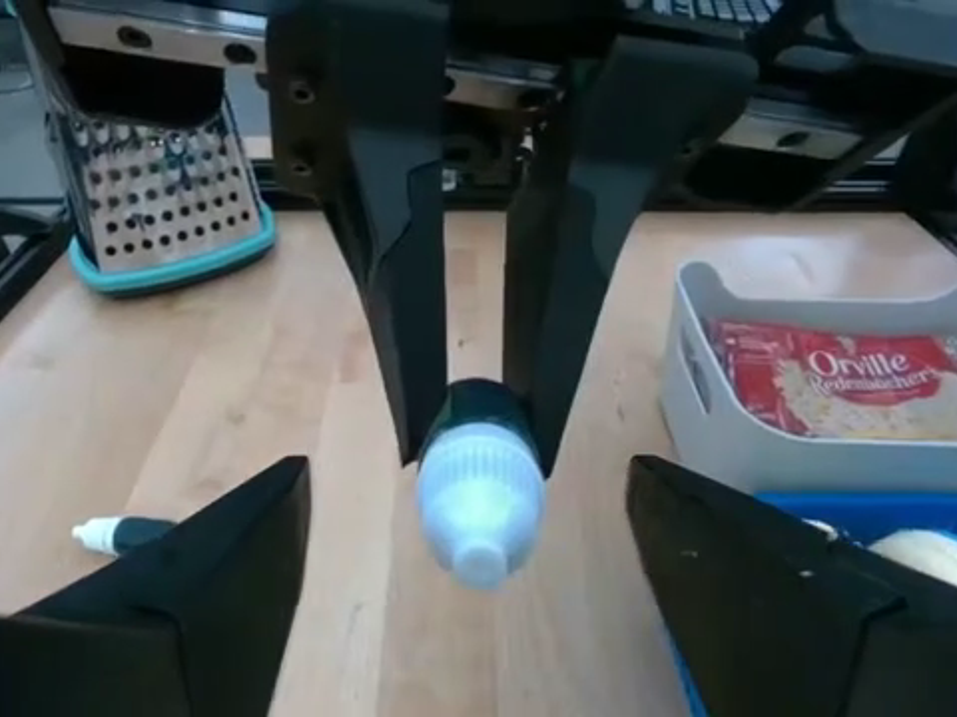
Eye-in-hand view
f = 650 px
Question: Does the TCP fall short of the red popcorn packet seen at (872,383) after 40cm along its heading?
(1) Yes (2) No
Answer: 2

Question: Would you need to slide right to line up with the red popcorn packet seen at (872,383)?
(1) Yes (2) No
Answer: 1

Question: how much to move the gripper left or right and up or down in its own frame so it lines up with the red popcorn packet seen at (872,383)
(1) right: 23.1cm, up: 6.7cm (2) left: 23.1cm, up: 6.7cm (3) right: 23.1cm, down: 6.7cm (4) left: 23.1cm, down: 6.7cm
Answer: 3

